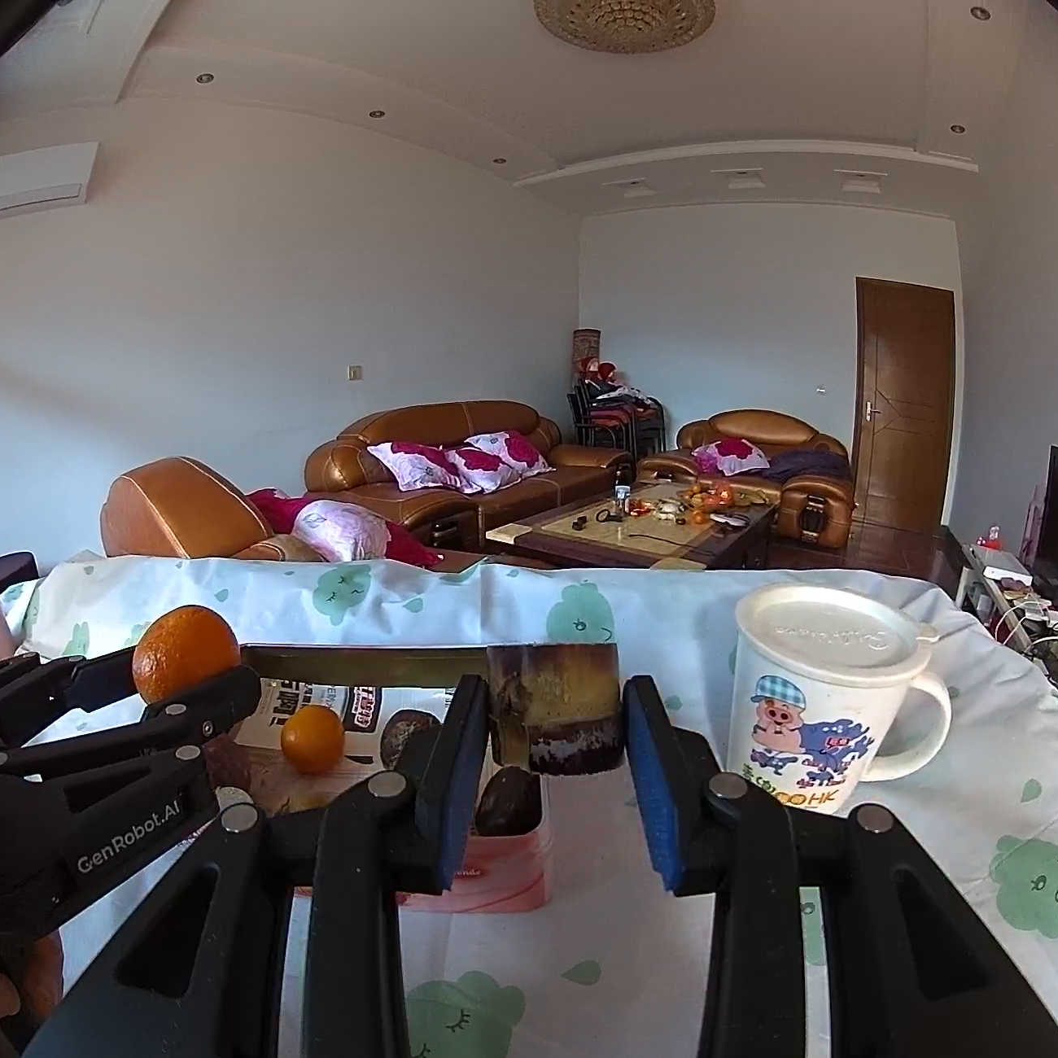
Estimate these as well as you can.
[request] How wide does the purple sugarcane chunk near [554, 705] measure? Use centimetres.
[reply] Approx. 2.9 centimetres
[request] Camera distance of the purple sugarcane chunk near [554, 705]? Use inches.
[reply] Approx. 4.2 inches
